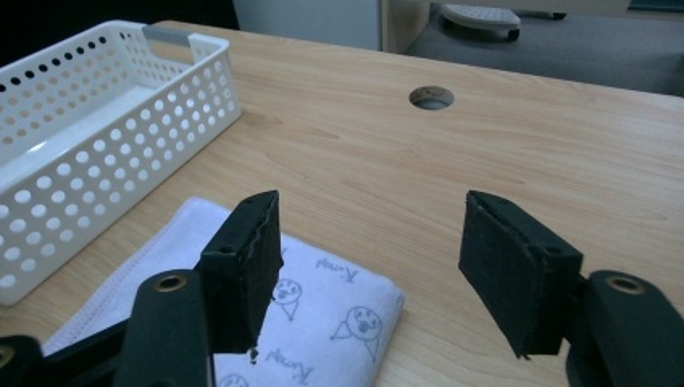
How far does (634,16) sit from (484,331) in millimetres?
1312

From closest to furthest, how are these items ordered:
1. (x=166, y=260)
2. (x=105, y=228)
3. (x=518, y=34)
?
(x=166, y=260), (x=105, y=228), (x=518, y=34)

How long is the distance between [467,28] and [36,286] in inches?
78.85

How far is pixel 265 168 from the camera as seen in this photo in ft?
1.106

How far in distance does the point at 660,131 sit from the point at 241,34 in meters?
0.560

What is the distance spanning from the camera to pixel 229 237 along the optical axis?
7.5 cm

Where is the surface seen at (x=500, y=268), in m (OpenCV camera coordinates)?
(0.037, 0.017, 0.081)

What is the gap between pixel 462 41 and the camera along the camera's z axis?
1.714m

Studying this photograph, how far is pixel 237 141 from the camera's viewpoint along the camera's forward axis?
373 millimetres

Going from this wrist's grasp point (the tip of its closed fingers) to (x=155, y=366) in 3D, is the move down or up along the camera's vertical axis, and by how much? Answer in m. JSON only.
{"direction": "down", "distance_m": 0.017}

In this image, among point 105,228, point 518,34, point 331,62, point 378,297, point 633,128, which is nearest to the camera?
point 378,297

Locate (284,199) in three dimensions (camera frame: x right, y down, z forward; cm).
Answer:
(-5.0, 0.5, 30.8)

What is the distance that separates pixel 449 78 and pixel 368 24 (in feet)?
3.837

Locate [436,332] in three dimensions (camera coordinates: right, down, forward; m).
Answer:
(0.059, 0.087, 0.216)

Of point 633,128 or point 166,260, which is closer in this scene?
point 166,260

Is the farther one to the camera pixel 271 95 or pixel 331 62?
pixel 331 62

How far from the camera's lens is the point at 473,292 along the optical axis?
232 mm

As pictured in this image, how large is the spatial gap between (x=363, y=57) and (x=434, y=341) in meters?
0.380

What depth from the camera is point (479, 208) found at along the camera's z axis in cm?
9.0

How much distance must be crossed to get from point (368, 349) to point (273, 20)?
1.668m

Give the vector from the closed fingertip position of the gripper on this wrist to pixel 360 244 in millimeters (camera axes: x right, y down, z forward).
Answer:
(6, 32, 155)

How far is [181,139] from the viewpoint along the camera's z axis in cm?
33.8

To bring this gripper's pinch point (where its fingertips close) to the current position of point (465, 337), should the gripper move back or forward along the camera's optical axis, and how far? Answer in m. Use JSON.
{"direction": "forward", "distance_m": 0.101}

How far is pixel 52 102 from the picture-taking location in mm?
401

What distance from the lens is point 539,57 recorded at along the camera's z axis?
154.2cm

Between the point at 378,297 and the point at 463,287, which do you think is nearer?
the point at 378,297

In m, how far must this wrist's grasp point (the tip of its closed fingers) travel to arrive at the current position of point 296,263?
0.124
